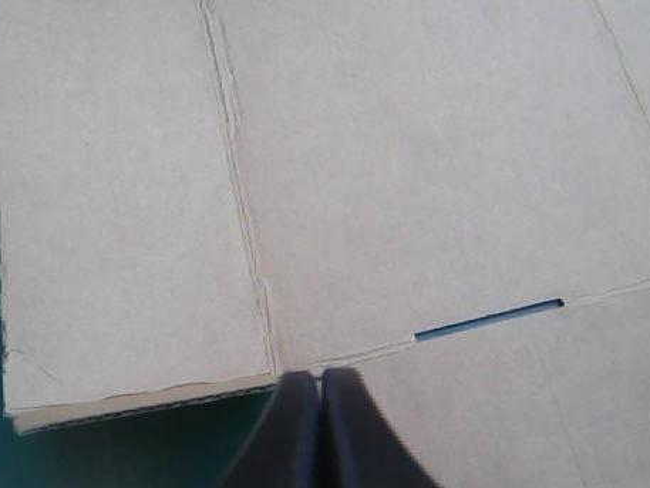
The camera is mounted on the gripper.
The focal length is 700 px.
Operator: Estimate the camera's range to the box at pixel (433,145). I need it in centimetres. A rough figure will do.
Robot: 30 cm.
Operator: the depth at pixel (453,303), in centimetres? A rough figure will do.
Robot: 28 cm.
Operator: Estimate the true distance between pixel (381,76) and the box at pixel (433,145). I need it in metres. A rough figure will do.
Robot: 0.04 m.
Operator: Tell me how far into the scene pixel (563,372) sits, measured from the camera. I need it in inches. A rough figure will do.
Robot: 10 in.
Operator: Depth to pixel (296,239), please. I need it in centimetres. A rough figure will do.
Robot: 29 cm.
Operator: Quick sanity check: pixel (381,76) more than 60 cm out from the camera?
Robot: No.
